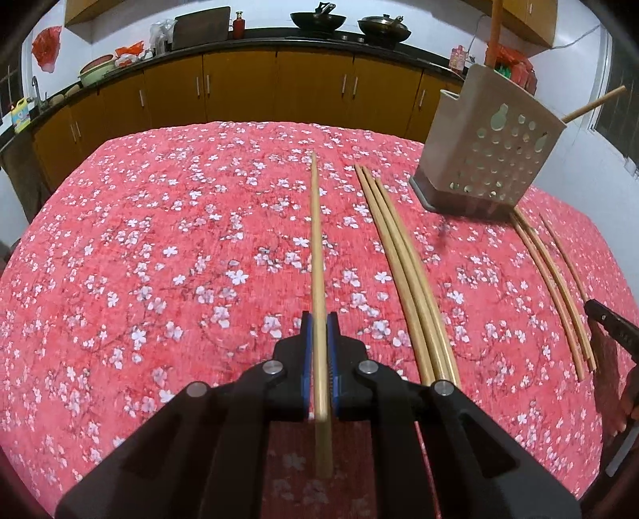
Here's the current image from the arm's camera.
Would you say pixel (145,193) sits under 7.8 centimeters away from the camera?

No

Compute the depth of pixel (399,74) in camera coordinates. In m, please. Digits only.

0.944

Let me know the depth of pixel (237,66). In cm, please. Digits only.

88.1

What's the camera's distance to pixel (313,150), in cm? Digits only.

25.2

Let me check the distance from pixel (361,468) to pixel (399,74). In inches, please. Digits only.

55.9

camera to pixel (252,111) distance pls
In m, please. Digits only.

1.094

